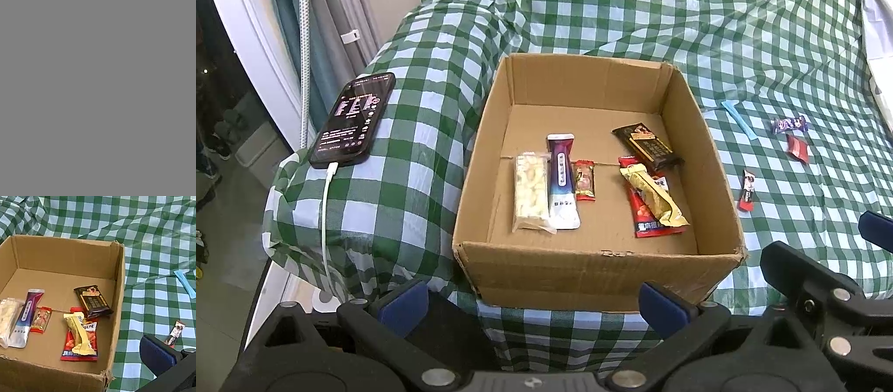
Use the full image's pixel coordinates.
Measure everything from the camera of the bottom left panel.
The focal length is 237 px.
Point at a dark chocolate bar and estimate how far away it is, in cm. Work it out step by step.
Position in the image: (93, 301)
Opposite edges: (81, 306), (103, 297)
Size in the image = sqrt((103 - 81)**2 + (306 - 297)**2) = 24 px
Real size ~ 4.9 cm
Depth = focal length * real size / size in the image = 237 * 4.9 / 24 = 48.4 cm
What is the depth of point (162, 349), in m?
0.102
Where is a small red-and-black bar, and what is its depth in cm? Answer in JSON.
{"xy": [177, 332], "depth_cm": 43.7}
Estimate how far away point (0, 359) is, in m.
0.288
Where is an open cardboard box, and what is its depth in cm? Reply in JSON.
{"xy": [34, 371], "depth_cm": 28.1}
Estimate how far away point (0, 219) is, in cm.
63.4
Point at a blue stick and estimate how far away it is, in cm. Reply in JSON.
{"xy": [185, 281], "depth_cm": 55.7}
